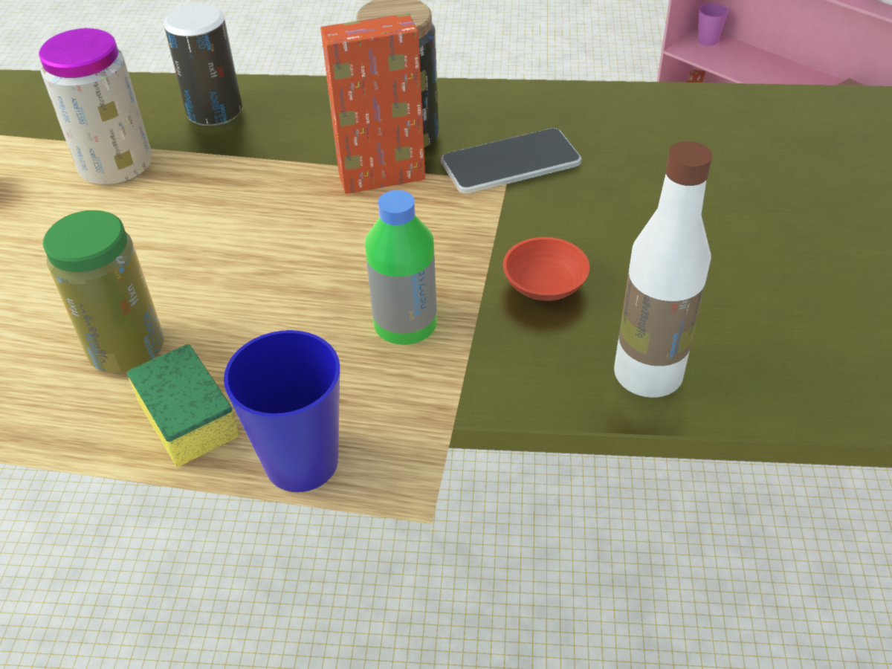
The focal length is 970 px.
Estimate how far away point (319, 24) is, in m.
3.069
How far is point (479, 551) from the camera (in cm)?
173.6
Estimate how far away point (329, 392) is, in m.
0.695
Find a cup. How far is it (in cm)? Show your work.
Position in the image: (283, 387)
Opposite edges: (279, 487), (282, 330)
Size in pixels = √((282 − 279)² + (487 − 330)²) = 157 px
True size ≈ 12.6 cm
Distance from the camera = focal length × true size ÷ size in pixels = 970 × 12.6 ÷ 157 = 77.8 cm
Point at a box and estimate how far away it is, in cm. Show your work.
Position in the image: (375, 101)
Opposite edges: (331, 109), (421, 97)
Size in pixels = √((421 − 331)² + (109 − 97)²) = 91 px
True size ≈ 9.1 cm
Distance from the camera = focal length × true size ÷ size in pixels = 970 × 9.1 ÷ 91 = 97.0 cm
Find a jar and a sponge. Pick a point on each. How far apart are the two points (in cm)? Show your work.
Jar: pixel (103, 290), depth ≈ 78.7 cm
Sponge: pixel (183, 404), depth ≈ 78.3 cm
Difference in the image plane ≈ 11.4 cm
Depth difference = 78.7 − 78.3 = 0.4 cm
Straight-line distance = √(difference in the image plane² + depth difference²) = √(11.4² + 0.4²) = 11.4 cm
